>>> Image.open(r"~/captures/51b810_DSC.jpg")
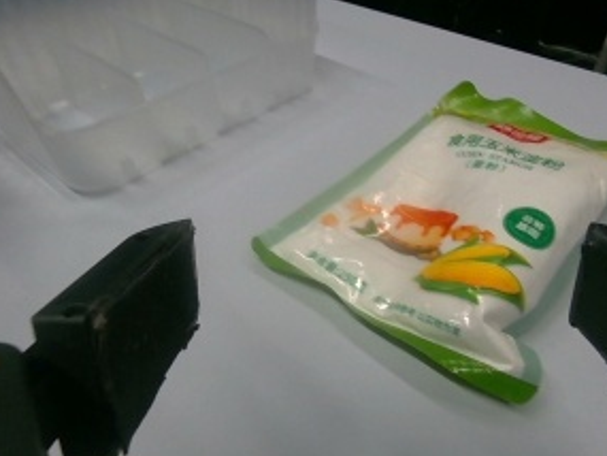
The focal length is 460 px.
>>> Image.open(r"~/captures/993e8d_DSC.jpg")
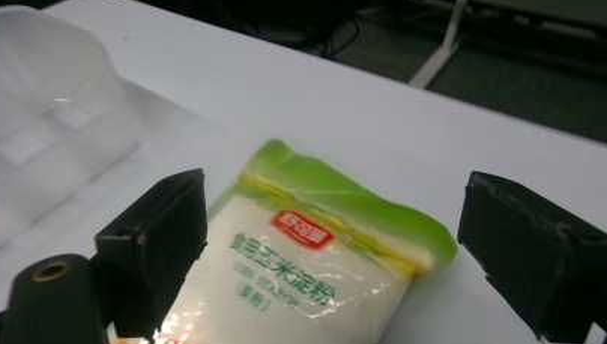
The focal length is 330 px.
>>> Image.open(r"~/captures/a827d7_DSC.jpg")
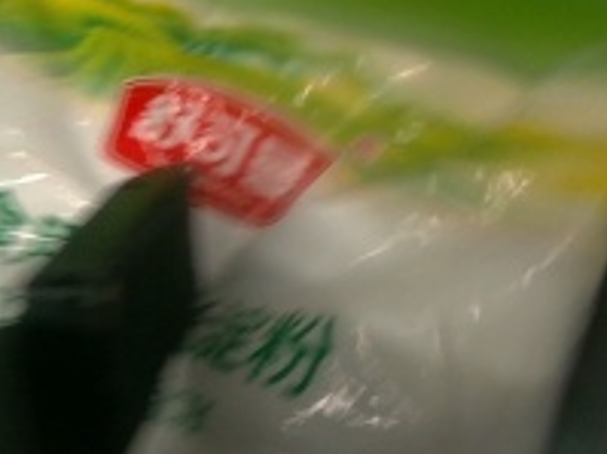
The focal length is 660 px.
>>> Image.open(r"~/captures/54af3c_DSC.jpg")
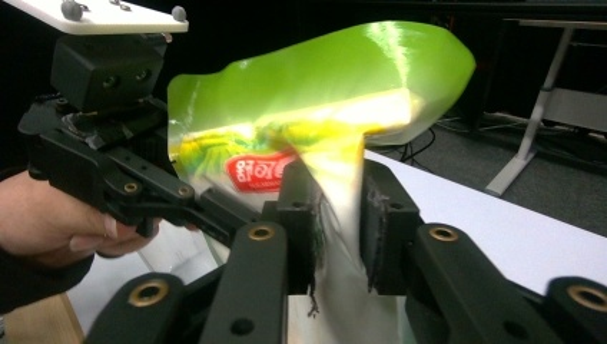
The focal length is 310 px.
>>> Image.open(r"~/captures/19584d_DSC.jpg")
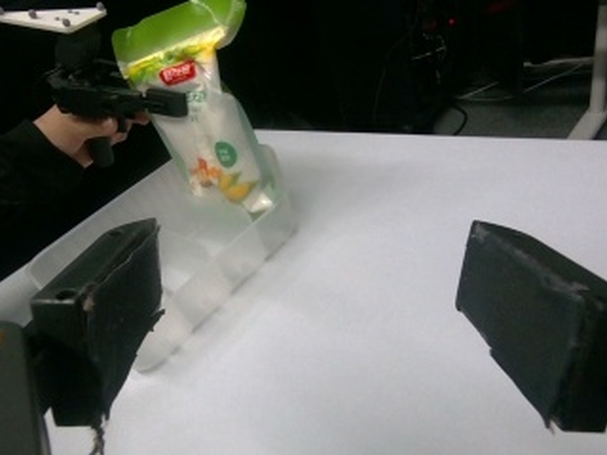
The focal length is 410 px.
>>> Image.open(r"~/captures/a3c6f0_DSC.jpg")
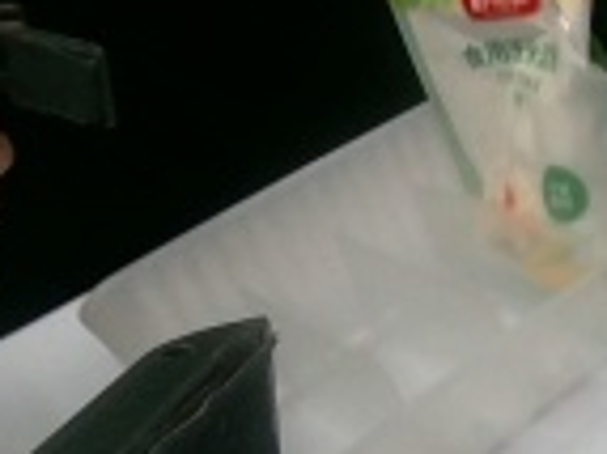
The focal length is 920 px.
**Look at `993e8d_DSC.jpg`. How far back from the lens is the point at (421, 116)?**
About 30.7 cm.

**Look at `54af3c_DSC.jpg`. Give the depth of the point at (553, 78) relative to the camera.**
Depth: 135.7 cm.

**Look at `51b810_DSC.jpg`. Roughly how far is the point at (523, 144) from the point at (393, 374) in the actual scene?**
Estimated: 16.2 cm.

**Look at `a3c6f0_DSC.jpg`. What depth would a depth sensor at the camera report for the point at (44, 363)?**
59.4 cm or so.

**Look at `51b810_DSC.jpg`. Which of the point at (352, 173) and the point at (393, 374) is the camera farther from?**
The point at (352, 173) sits farther back.

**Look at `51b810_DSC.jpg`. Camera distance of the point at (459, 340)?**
I'd say 19.0 cm.

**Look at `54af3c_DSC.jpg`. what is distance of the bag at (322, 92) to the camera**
11.5 cm or so.

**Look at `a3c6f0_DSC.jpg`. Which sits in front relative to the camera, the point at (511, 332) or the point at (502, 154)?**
Looks like the point at (511, 332).

